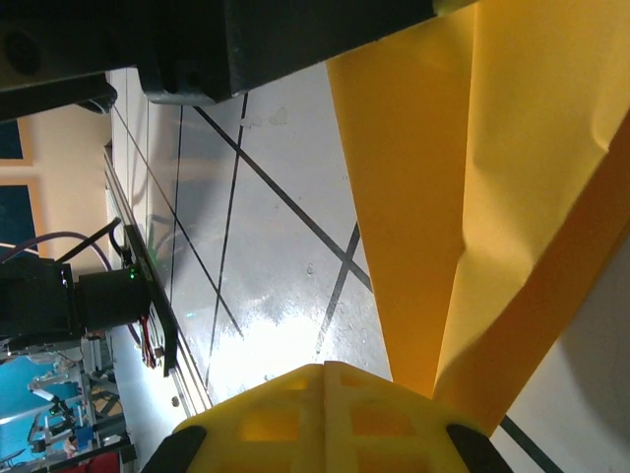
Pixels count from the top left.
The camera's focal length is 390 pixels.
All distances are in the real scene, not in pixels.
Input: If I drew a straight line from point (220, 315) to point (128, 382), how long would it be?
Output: About 22.9 inches
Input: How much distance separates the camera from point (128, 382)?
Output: About 28.2 inches
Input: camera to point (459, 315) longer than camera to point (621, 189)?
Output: Yes
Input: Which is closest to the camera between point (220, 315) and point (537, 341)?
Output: Point (537, 341)
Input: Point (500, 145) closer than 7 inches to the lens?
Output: Yes
